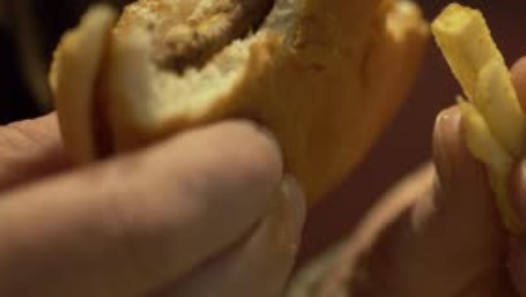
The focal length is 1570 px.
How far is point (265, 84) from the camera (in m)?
0.30
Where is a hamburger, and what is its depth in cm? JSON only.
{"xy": [252, 32], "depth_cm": 31.7}
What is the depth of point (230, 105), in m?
0.30
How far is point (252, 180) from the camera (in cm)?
28.2
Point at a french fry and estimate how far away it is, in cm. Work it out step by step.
Location: (485, 99)
Edge pixels: (457, 4), (519, 232)
Span in the image = sqrt((519 - 457)^2 + (232 - 4)^2) = 236 px
Physical span: about 4.9 cm
Distance = focal length * physical span / span in the image = 1570 * 4.9 / 236 = 32.6 cm
